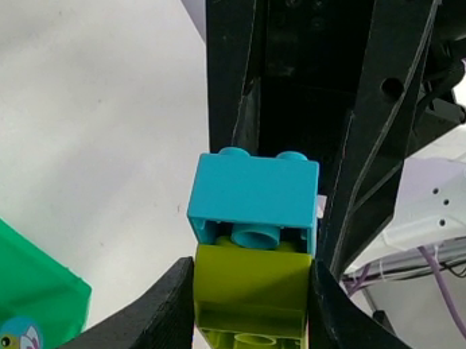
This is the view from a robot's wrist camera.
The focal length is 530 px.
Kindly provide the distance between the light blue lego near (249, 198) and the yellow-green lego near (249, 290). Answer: around 1.0 inches
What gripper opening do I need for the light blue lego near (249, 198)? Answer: around 1.2 inches
